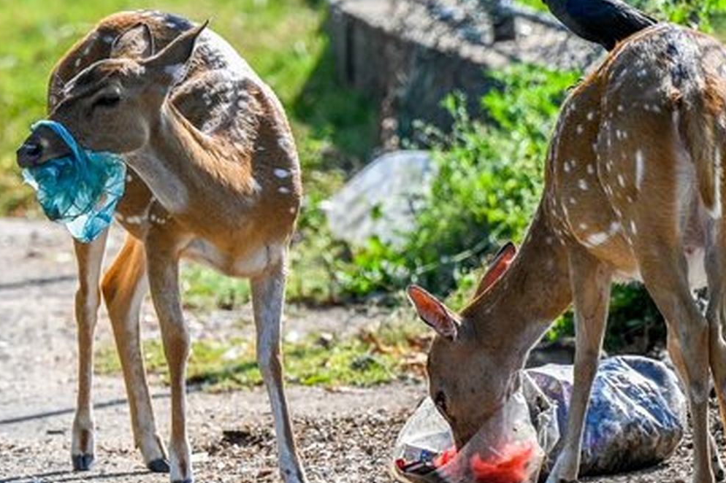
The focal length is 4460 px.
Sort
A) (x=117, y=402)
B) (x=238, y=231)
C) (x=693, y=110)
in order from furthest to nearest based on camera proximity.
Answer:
(x=117, y=402)
(x=238, y=231)
(x=693, y=110)

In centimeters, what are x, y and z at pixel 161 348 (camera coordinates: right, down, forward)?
(-94, 50, 2083)

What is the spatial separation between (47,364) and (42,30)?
1531cm

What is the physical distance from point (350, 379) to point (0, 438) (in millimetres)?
2118

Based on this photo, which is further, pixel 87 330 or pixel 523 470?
pixel 87 330

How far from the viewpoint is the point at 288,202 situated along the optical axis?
15760mm

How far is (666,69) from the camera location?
13.2 m

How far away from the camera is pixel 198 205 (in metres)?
15.2

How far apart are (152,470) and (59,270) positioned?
823cm

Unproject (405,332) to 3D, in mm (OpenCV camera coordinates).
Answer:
(195, 414, 20311)

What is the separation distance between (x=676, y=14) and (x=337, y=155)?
9715 millimetres

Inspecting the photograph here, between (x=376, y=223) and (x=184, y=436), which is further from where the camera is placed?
(x=376, y=223)

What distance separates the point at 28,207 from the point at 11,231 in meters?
1.20

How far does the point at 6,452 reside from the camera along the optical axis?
56.4ft

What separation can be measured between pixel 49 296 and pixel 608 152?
1033cm

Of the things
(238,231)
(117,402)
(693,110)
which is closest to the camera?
(693,110)

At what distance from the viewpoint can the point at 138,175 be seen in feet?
51.3

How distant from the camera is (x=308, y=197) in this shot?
2519cm

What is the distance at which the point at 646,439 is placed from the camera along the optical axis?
49.0 feet

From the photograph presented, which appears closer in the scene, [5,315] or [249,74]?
[249,74]

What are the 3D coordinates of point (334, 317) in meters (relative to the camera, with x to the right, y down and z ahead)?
(-0.14, 0.37, 21.88)

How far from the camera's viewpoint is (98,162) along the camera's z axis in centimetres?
1483

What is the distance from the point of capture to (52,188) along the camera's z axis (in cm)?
1462
